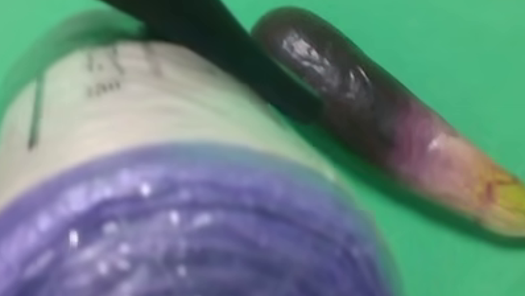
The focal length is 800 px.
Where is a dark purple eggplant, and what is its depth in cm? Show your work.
Pixel: (379, 101)
Opposite edges: (386, 173), (435, 112)
Apparent size = √((435 − 386)² + (173 − 112)²) = 78 px
Physical size ≈ 3.4 cm
Depth = focal length × physical size ÷ apparent size = 800 × 3.4 ÷ 78 = 34.9 cm
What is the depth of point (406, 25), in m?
0.395
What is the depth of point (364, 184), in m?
0.390
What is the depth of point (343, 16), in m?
0.404
